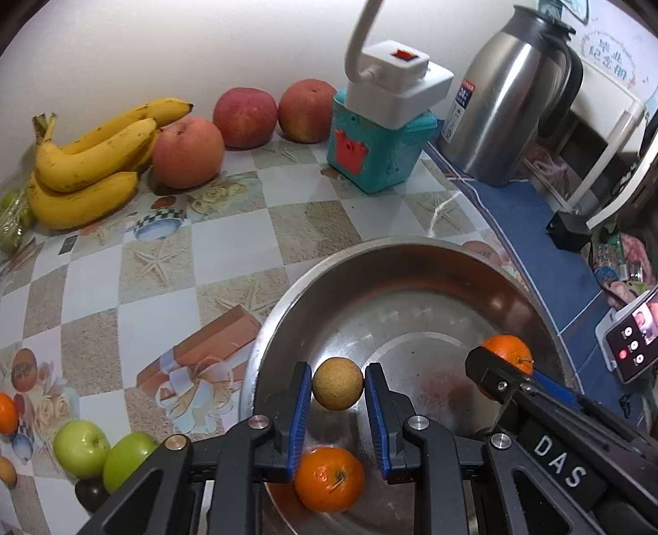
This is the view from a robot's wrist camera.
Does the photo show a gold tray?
Nope.
is the steel kettle behind pixel (170,432) depth-wise
Yep.
At which pixel can you see the teal box, and how far away, in centimeters?
(377,154), 22.3 cm
